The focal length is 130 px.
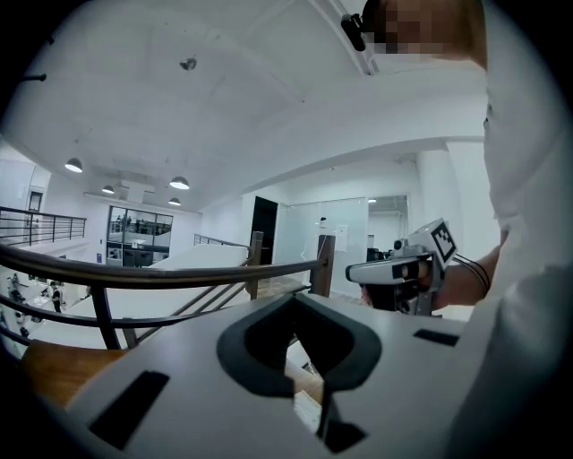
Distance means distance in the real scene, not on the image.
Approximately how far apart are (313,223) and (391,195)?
2.151 m

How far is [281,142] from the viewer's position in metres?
2.084

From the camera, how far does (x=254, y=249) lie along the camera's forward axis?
2405 millimetres

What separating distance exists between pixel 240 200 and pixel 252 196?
33.2cm

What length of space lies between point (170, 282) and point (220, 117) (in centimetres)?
338.7

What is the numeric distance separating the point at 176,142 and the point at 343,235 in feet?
17.133

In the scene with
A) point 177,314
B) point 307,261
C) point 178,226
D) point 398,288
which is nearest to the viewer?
point 398,288

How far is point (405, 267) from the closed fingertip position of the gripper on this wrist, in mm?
163

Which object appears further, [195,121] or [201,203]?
[201,203]

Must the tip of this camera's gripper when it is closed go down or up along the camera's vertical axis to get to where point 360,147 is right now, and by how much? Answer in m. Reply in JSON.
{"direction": "up", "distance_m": 0.925}

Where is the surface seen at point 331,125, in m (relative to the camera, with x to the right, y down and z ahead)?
(0.560, -1.364, 1.461)

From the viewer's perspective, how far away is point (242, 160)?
300.0cm

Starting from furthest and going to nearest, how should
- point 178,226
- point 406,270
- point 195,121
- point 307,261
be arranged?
point 178,226 > point 195,121 > point 307,261 > point 406,270

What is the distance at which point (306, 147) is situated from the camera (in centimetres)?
170.5

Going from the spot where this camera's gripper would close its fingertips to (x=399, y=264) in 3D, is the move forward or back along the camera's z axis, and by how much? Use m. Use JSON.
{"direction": "forward", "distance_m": 0.047}

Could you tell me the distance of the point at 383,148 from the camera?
3.565 ft

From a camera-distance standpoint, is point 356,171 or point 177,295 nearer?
point 177,295

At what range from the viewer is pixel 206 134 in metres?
2.672

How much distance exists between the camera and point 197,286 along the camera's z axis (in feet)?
1.667

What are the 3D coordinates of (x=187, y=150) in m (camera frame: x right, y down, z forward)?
(-3.028, -2.390, 3.156)

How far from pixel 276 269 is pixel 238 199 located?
3214 mm

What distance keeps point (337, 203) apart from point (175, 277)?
3.647 metres

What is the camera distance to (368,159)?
1.322m

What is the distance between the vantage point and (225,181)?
3554 mm

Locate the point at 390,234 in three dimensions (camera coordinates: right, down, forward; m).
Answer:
(3.617, 0.166, 4.134)

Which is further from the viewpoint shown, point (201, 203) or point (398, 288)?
point (201, 203)

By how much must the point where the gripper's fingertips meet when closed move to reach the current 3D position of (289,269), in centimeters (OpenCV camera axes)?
(-0.1, 23.1, 83.8)
